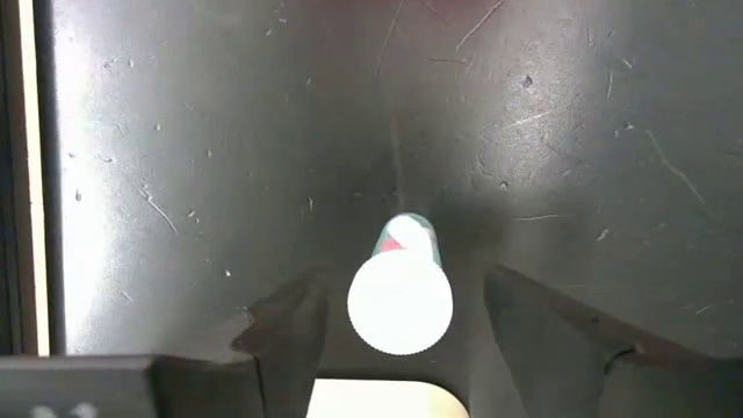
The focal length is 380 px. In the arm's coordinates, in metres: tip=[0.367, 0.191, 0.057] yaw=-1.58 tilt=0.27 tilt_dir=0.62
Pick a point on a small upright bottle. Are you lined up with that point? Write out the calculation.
Small upright bottle: pixel (399, 304)
Going straight down, the gripper lands at: (409, 277)
Error right in the picture ≈ -0.001 m
Error up in the picture ≈ -0.005 m
Picture right, in the arm's axes = (cos(yaw), sin(yaw)) = (cos(-1.58), sin(-1.58)) = (-0.009, -1.000)
Picture up, in the arm's axes = (-sin(yaw), cos(yaw)) = (1.000, -0.009)
Move = error right · picture right + error up · picture up = -0.001 · (-0.009, -1.000) + (-0.005) · (1.000, -0.009) = (-0.005, 0.001) m
New position = tip + move = (0.367, 0.191) + (-0.005, 0.001) = (0.362, 0.192) m
Length of the move = √((-0.005)² + 0.001²) = 0.005 m
Lined up (within 0.02 m)? 0.005 < 0.02, so yes
